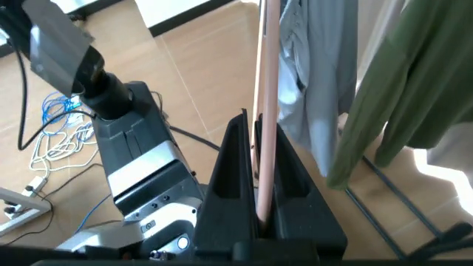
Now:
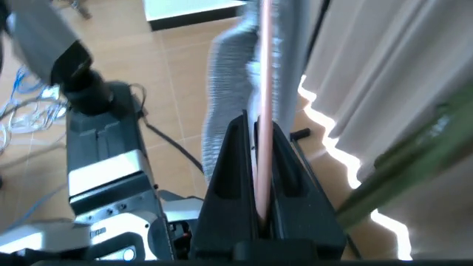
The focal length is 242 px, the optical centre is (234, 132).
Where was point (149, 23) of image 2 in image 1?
[149, 30]
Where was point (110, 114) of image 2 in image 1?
[133, 113]
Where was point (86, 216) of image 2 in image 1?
[134, 214]
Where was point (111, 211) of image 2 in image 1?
[156, 205]
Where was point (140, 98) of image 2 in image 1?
[158, 103]
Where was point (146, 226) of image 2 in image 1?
[193, 211]
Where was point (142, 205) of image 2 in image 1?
[184, 192]
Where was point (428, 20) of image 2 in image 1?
out of view
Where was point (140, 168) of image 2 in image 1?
[174, 158]
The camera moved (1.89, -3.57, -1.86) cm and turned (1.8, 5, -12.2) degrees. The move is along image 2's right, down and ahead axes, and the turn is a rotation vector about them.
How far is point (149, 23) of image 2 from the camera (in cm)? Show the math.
In image 1: (149, 30)
Lens distortion: small
With the camera's turn undone = (149, 30) rotated by (-1.8, -5, 12.2) degrees = (149, 18)
Parallax in y = 18 - 23 = -5 px, too small to triangulate
Depth: about 191.6 cm
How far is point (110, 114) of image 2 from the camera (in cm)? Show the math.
In image 1: (133, 113)
Lens distortion: small
With the camera's turn undone = (133, 113) rotated by (-1.8, -5, 12.2) degrees = (114, 96)
Parallax in y = 96 - 114 = -18 px
Pixels from centre = 96 - 132 = -36 px
Depth = (focal length * move down - pixels from centre * move ahead) / parallax = (242 * (-3.57) - (-36) * (-1.86)) / (-18) = (-863.94 - 66.96) / (-18) = -930.9 / (-18) = 51.7 cm
